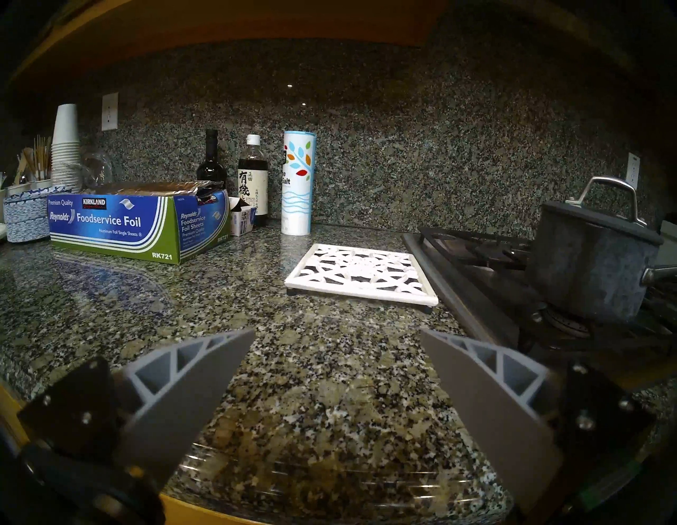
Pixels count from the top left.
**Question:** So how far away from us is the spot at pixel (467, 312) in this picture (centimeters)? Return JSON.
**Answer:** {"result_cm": 28}

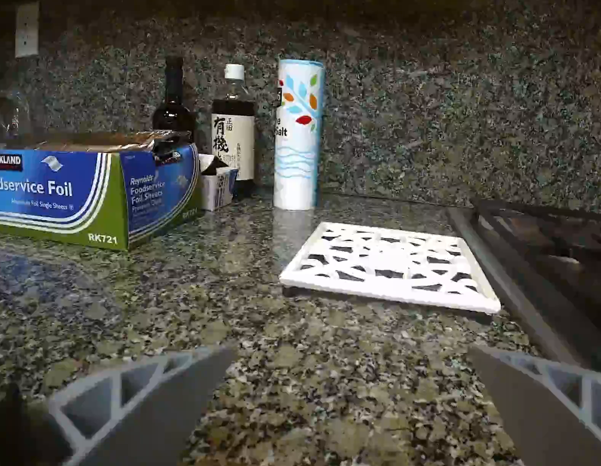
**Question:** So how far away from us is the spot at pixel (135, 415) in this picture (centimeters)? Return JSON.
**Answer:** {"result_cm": 7}

